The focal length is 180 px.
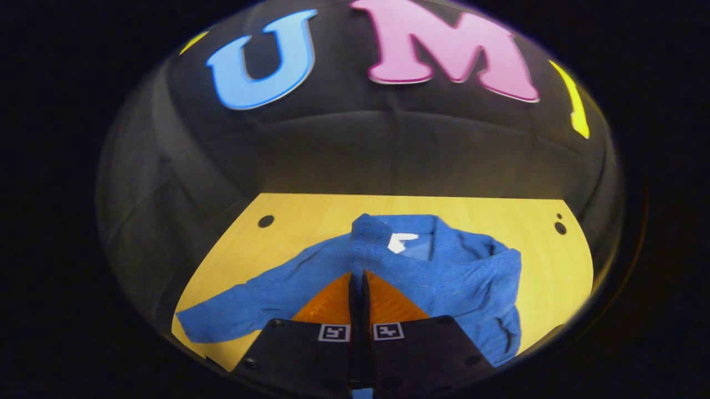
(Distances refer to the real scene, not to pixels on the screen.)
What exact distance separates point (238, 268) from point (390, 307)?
1.456ft

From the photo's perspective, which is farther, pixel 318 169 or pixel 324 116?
pixel 318 169

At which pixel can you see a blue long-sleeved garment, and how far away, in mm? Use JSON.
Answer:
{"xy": [471, 277], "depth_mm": 232}

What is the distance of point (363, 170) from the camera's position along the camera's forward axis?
43.9 cm

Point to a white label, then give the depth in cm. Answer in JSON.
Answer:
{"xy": [398, 240], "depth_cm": 35.0}

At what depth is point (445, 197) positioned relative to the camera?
17.26 inches

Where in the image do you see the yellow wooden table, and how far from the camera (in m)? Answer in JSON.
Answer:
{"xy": [310, 222], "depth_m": 0.450}

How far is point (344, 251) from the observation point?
34.2cm

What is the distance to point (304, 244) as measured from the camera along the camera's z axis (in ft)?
1.285

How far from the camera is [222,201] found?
0.588 meters

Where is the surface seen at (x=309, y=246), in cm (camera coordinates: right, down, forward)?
(-10.5, 11.1, 38.4)

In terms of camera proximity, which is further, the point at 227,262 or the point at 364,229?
the point at 227,262

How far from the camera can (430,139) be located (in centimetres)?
32.9

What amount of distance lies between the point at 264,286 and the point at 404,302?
12.13 inches

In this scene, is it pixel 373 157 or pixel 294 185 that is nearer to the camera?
pixel 373 157

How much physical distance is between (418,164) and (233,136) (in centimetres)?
52.4

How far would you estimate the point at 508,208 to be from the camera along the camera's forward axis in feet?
1.139

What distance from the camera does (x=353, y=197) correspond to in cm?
50.4

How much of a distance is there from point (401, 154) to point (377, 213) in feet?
0.559

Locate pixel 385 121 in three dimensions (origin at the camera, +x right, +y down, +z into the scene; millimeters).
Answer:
(60, -191, 323)
